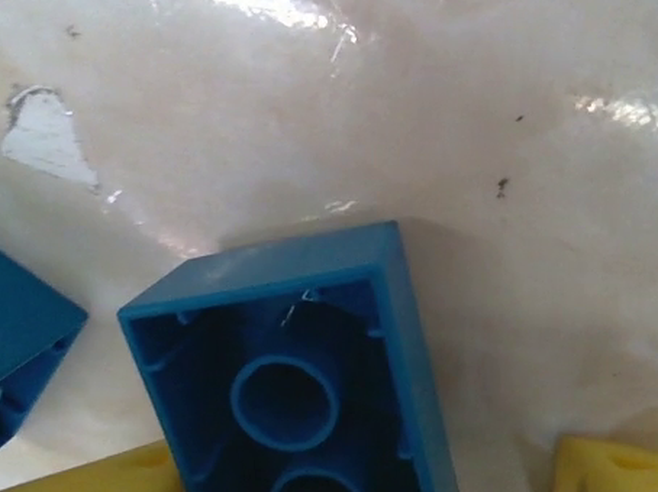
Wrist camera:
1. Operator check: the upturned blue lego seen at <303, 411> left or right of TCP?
Looks like left.
